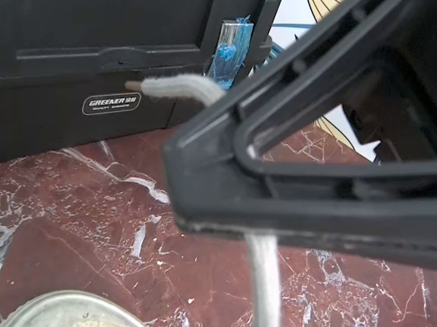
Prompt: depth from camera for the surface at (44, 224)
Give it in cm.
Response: 28.1 centimetres

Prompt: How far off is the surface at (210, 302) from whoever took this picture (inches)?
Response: 11.6 inches

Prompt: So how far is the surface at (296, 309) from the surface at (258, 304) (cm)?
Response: 28.3 centimetres

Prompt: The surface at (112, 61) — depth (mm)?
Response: 285 millimetres

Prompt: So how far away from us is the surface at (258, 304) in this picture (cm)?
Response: 6.6 centimetres

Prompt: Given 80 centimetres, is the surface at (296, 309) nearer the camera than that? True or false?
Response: true

